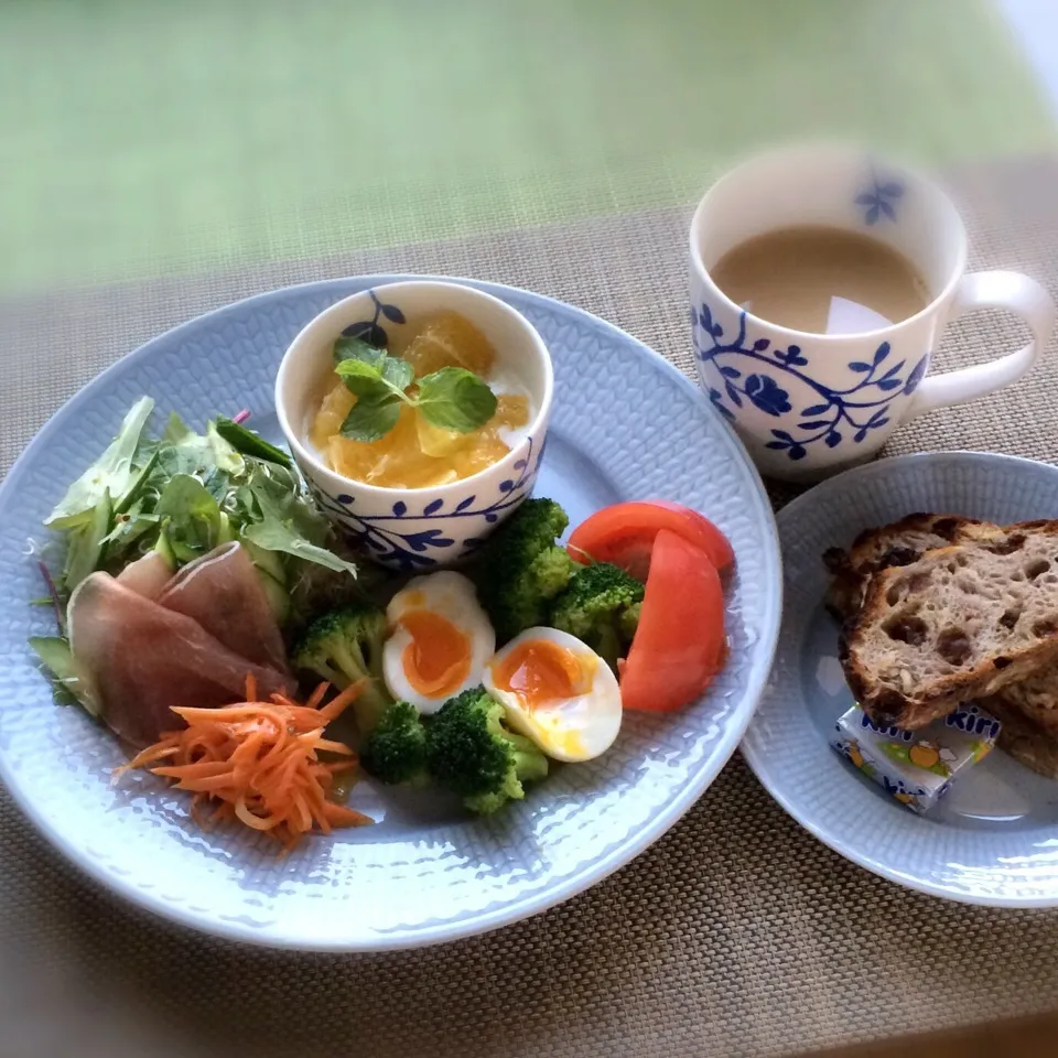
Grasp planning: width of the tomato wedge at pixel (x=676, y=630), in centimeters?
About 2.7 centimeters, judging by the image.

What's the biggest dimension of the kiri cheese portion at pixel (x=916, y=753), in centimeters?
It measures roughly 4.8 centimeters.

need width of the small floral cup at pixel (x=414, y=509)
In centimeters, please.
I'd put it at 8.3 centimeters.

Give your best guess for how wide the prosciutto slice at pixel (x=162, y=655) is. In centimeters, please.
Best guess: 6.7 centimeters.

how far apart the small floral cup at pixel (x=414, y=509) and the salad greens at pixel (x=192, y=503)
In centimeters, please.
I get 7.5 centimeters.

